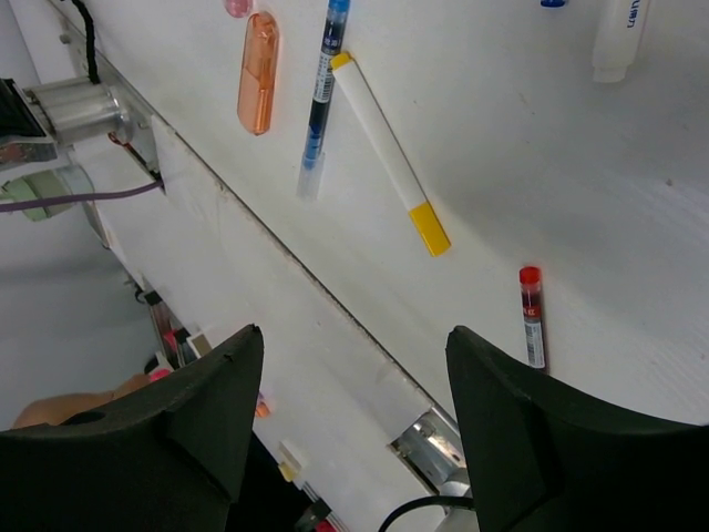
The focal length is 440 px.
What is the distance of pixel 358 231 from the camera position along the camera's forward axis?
0.31 m

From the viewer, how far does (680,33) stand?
13.5 cm

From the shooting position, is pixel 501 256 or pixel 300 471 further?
pixel 300 471

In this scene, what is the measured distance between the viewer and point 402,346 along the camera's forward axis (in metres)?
0.34

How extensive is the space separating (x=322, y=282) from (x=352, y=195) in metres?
0.11

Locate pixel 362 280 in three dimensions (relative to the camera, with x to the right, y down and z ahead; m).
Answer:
(0.000, 0.007, 0.333)

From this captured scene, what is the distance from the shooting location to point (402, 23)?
0.664 ft

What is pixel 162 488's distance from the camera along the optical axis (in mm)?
73

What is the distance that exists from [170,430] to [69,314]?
1.48 metres

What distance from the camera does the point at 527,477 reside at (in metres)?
0.08

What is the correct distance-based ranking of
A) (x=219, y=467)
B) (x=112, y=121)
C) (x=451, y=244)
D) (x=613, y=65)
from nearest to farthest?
(x=219, y=467) < (x=613, y=65) < (x=451, y=244) < (x=112, y=121)

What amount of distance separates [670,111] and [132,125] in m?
0.53

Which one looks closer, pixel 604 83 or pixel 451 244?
pixel 604 83

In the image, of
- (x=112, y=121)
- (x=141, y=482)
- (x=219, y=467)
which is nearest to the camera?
(x=141, y=482)

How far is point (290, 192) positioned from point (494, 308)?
0.18 metres

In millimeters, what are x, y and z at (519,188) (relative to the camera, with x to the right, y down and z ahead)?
(72, -38, 201)

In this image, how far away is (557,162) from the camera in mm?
182

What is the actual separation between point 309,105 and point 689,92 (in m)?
0.20

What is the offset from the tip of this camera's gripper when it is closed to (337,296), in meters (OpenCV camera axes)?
(-0.019, 0.000, 0.226)

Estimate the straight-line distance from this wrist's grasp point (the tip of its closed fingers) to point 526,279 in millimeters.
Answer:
108

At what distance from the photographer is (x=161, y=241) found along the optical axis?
2.237 ft

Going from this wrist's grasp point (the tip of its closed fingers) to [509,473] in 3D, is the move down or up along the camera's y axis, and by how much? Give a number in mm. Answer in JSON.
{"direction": "down", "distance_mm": 21}

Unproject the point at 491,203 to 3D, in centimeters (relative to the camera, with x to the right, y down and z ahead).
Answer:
(6.4, -3.4, 21.5)

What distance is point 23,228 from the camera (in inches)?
39.55

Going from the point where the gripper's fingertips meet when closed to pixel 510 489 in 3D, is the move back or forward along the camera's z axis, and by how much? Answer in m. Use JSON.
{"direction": "back", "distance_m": 0.059}

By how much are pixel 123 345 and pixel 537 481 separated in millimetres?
1770

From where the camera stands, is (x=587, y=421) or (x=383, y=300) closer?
(x=587, y=421)
